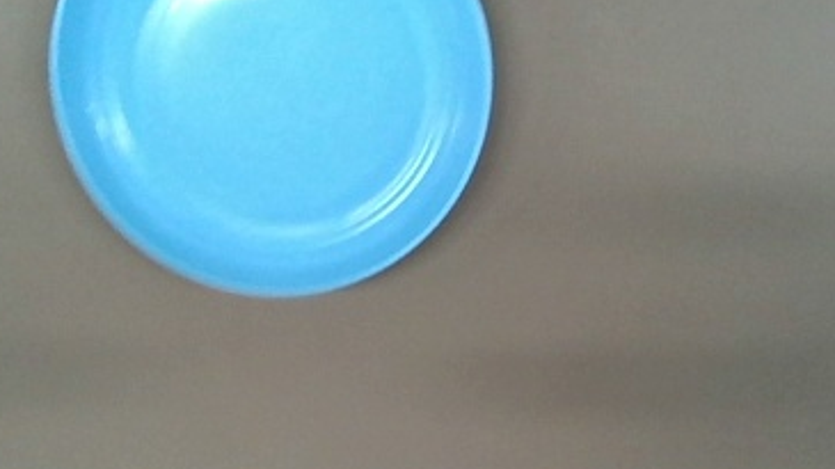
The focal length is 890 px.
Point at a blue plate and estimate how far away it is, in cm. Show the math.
Location: (271, 44)
Endpoints: (51, 72), (490, 72)
Size in pixels = 490 − 51 = 439 px
Real size ≈ 19.9 cm
Distance = focal length × real size ÷ size in pixels = 890 × 19.9 ÷ 439 = 40.3 cm
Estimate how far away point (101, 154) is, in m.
0.412
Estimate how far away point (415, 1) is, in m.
0.401
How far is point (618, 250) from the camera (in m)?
0.447
